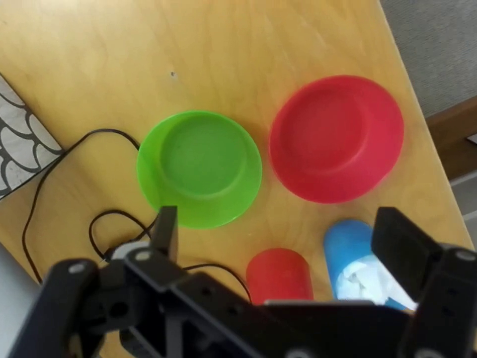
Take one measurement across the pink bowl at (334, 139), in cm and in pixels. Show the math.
Actual size ≈ 12.0 cm
Edge pixels: (286, 188), (385, 89)
Size in pixels = √((385 − 286)² + (188 − 89)²) = 140 px
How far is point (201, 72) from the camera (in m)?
0.354
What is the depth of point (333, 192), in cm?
36.1
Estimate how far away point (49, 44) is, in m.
0.353
